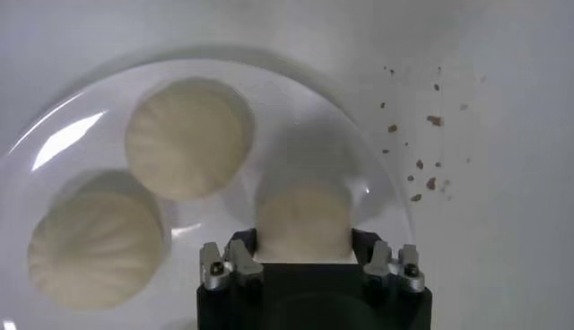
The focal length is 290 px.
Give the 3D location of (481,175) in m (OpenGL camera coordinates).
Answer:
(0.171, -0.008, -0.262)

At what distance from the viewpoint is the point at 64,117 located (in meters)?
0.199

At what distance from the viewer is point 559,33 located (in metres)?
0.272

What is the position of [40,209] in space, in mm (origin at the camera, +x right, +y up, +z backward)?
(-175, -30, -204)

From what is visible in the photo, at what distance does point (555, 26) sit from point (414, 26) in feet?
0.457

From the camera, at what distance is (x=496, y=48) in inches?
10.38

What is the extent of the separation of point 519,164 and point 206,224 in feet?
0.925

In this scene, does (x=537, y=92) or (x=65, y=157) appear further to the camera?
(x=537, y=92)

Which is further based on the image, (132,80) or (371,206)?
(371,206)

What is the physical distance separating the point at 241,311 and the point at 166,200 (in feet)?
0.409

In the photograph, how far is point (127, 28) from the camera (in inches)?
8.73

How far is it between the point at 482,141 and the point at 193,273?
0.890 ft

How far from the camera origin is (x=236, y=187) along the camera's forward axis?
230mm

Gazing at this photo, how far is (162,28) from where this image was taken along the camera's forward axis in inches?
8.87

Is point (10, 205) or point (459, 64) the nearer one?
point (10, 205)

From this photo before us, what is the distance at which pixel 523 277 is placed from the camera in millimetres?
267

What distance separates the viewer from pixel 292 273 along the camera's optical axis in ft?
0.513

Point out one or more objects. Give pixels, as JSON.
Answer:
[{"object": "baozi", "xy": [304, 223]}]
